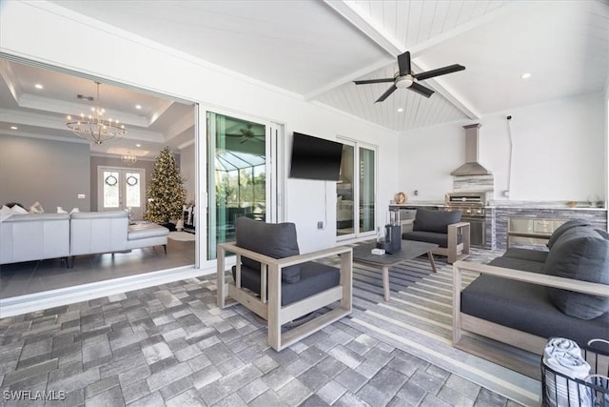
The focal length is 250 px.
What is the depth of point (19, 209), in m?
3.983
